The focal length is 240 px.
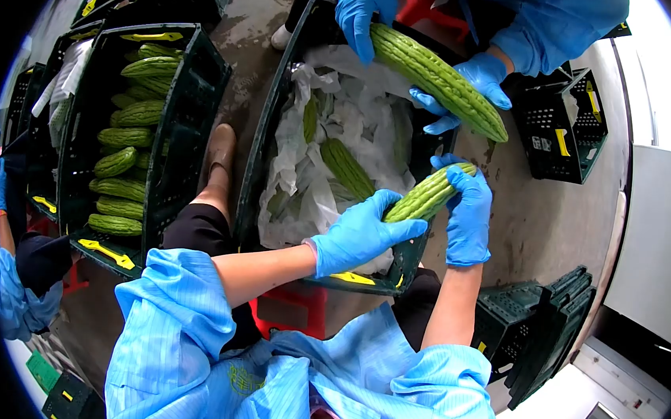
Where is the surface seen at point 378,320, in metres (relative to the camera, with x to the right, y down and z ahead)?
(0.079, 0.208, 0.418)

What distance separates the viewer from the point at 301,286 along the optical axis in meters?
0.676

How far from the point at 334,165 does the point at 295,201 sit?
0.495 ft

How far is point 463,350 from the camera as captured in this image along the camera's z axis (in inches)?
10.88

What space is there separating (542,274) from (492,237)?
2.115 ft

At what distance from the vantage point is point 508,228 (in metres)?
0.902

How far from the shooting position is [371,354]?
38.6cm

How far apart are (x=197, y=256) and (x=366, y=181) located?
46.5 cm

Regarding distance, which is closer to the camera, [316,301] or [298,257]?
[298,257]

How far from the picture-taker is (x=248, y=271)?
0.853ft

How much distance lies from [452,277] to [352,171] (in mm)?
377

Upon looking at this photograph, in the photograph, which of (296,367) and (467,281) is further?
(467,281)

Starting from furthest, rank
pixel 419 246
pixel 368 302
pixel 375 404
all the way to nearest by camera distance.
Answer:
pixel 368 302, pixel 419 246, pixel 375 404

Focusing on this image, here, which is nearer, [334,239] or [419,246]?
[334,239]

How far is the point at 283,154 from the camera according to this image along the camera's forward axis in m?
0.521

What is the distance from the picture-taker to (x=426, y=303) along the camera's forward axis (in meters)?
0.401

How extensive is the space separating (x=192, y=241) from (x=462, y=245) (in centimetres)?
35.4

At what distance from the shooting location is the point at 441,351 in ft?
0.925

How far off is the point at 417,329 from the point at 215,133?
0.723 metres

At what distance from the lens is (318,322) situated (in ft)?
2.164

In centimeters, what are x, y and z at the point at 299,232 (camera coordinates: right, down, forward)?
(-9.6, 6.1, 64.9)

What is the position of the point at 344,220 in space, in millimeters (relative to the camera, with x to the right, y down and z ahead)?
(12, 14, 317)

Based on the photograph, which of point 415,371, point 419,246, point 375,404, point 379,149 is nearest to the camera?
point 375,404
